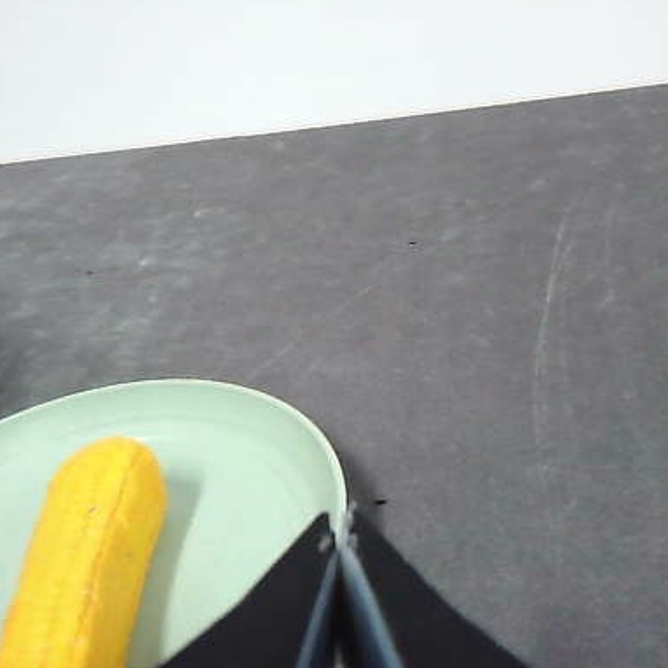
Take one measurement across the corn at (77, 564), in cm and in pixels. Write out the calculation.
Real size ≈ 3.9 cm
Endpoints: (27, 552), (143, 582)
Size in the image = √((143 − 27)² + (582 − 552)²) = 120 px
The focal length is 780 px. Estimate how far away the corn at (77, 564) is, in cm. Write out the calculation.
Depth = focal length × real size ÷ size in the image = 780 × 3.9 ÷ 120 = 25.4 cm
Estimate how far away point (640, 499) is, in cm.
29.2
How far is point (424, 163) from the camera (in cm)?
62.4
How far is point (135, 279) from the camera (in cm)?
52.4
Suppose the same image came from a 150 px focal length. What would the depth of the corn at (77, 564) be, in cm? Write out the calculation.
Depth = focal length × real size ÷ size in the image = 150 × 3.9 ÷ 120 = 4.9 cm
